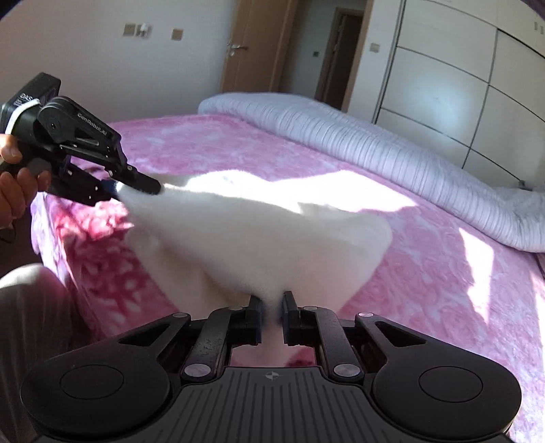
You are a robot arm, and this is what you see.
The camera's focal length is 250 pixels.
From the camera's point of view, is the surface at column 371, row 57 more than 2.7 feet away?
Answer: Yes.
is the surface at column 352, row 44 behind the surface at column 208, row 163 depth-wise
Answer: Yes.
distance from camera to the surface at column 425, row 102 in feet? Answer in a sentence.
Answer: I'd estimate 5.4 feet.
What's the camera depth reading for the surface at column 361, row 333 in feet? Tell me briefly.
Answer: Around 0.3 feet.
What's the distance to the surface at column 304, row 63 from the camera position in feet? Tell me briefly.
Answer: Looks like 9.7 feet.
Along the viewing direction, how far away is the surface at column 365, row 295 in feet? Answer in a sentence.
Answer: It's roughly 1.0 feet from the lens.
